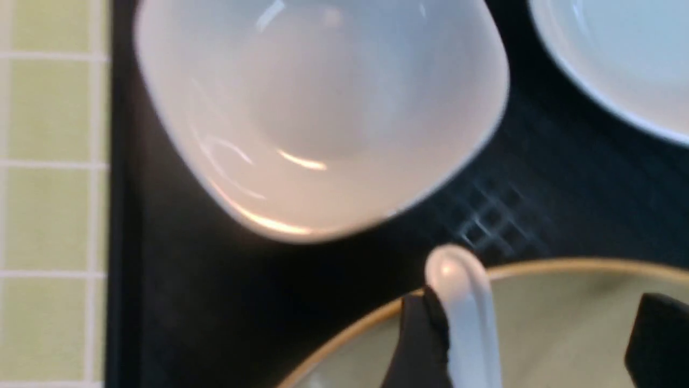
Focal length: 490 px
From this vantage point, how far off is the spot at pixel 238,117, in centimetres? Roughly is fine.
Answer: around 21cm
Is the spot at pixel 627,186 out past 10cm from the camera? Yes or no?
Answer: yes
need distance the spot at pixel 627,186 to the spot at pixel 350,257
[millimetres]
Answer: around 124mm
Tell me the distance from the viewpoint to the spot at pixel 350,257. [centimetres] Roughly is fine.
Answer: around 21cm
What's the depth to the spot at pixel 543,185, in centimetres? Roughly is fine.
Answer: around 21cm
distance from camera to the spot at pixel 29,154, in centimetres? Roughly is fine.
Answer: around 23cm
